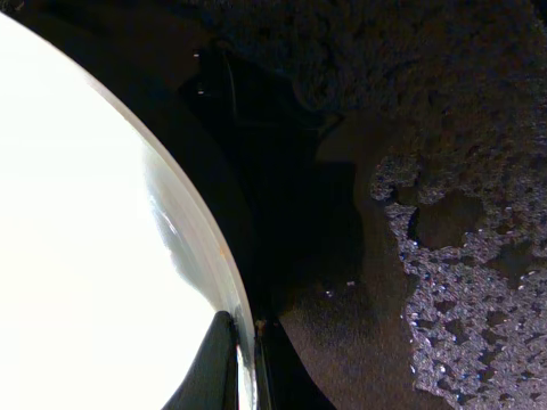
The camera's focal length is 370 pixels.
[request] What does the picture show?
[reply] Dark gripper tips are at the rim of a bright white, plate-like object, beside a dark, wet-looking surface with patches of foam or bubbles.
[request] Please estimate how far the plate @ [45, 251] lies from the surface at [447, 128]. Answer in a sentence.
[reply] That's roughly 10.7 centimeters.
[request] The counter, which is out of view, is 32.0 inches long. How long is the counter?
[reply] The counter is 32.0 inches long.
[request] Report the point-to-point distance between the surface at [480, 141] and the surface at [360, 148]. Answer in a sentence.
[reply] The distance is about 2.6 centimeters.
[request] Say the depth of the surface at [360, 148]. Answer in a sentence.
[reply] I'd say 8.5 centimeters.
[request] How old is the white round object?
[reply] Can't tell from the photo.
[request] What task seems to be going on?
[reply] Probably washing dishes.
